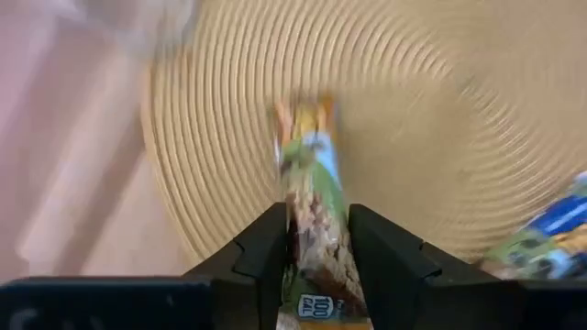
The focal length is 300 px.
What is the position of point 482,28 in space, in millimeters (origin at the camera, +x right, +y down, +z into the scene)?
(112, -83, 176)

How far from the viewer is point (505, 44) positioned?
0.176m

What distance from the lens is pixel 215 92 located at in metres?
0.183

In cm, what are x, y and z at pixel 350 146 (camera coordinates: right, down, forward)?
(3.3, -1.3, 17.9)

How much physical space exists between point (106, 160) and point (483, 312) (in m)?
0.204

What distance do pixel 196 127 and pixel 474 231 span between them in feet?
0.588

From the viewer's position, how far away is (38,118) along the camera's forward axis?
7.27 inches

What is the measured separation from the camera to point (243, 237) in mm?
76

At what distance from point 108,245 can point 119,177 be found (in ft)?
0.140

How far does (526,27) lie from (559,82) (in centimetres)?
3.8

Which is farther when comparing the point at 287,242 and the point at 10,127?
the point at 10,127

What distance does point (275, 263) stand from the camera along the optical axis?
79mm

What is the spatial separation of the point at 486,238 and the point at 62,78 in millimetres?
279

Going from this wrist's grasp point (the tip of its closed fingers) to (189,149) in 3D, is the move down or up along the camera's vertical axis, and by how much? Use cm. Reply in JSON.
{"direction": "up", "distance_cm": 3.0}

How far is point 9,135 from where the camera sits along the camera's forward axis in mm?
185

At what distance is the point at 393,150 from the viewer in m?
0.178

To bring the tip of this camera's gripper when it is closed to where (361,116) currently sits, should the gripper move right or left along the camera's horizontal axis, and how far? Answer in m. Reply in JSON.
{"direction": "right", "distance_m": 0.030}

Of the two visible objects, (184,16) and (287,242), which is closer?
(287,242)

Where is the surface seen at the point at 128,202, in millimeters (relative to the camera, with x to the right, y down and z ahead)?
(-103, 22, 183)

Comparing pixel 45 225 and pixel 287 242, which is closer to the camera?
pixel 287 242

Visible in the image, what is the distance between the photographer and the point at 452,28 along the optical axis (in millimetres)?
177

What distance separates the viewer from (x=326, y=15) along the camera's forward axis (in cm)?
18.0

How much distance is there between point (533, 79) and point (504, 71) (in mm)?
17

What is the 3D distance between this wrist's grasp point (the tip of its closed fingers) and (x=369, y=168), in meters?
0.079

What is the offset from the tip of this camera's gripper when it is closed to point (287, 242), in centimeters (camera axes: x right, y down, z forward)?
(-1.3, 0.6, -1.2)
